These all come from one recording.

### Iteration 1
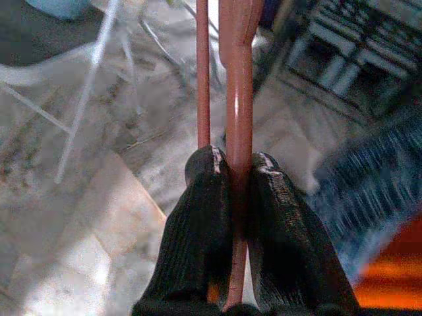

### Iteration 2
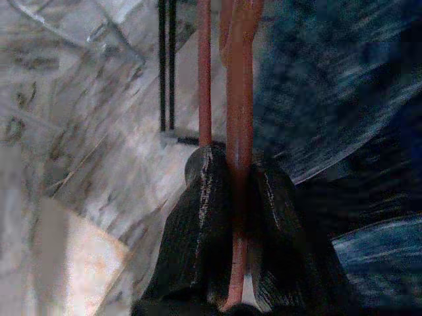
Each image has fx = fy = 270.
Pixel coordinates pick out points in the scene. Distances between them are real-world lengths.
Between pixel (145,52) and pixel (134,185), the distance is fifty-three centimetres.
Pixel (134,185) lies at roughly eighty-two centimetres from the camera.
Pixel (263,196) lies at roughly seven centimetres from the camera.
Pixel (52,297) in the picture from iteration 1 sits seventy-one centimetres from the camera.
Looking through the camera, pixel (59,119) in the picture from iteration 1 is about ninety-seven centimetres away.
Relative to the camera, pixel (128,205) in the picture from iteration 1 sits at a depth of eighty-nine centimetres.
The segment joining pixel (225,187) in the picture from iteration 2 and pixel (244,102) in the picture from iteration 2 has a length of three centimetres.
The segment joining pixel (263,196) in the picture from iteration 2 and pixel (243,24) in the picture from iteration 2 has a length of five centimetres.
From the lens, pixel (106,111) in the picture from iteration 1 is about one hundred six centimetres away.
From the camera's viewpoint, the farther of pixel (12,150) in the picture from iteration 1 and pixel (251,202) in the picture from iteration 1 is pixel (12,150) in the picture from iteration 1.
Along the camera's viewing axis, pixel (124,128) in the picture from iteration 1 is one hundred four centimetres out.
